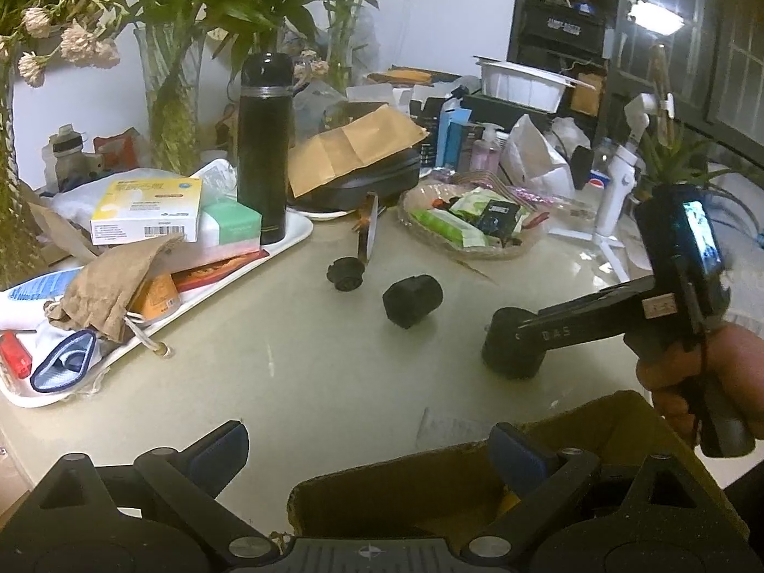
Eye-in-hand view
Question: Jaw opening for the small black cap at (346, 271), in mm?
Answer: ~38 millimeters

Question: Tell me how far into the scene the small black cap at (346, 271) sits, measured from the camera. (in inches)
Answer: ~16.4 inches

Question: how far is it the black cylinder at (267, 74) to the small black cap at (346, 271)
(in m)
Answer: ~0.243 meters

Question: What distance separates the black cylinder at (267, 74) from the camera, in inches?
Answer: ~14.7 inches

